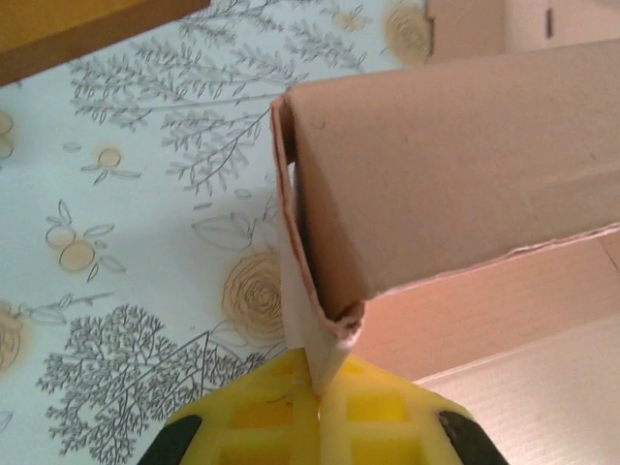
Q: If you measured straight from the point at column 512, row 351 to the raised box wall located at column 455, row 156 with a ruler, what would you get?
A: 12.6 centimeters.
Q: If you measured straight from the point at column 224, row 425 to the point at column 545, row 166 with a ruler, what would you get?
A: 6.7 centimeters.
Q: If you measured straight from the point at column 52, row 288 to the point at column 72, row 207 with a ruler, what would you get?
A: 3.2 centimeters.
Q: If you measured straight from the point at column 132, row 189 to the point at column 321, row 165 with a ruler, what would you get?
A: 12.7 centimeters.
